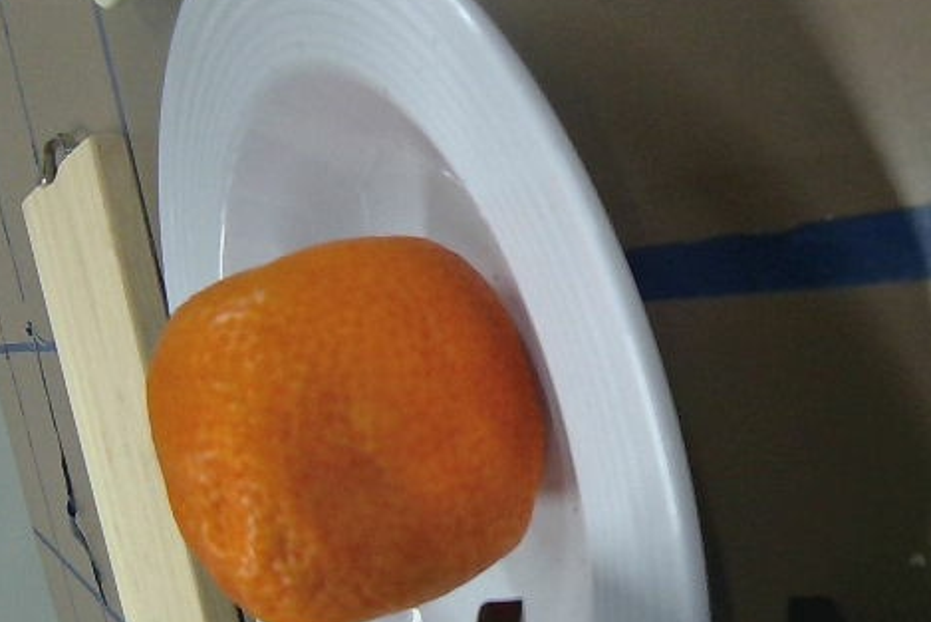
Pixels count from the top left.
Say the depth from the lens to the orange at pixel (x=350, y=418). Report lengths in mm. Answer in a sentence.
It's roughly 147 mm from the lens.
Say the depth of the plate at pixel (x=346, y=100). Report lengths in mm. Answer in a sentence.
It's roughly 188 mm from the lens.
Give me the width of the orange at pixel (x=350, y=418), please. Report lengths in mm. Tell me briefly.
66 mm
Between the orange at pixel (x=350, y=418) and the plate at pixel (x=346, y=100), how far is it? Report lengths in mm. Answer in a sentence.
It's about 74 mm.
